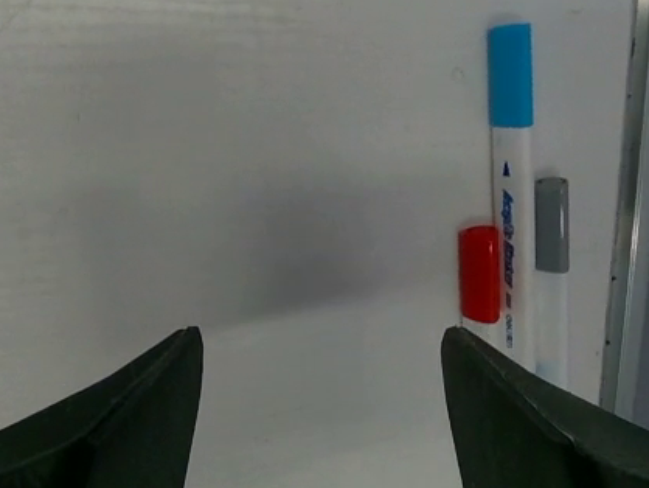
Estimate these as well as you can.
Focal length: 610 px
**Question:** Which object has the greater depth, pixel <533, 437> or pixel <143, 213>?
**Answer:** Pixel <143, 213>.

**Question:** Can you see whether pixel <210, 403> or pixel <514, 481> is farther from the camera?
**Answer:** Pixel <210, 403>.

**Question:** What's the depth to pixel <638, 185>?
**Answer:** 0.228 m.

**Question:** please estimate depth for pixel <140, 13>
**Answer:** 0.157 m.

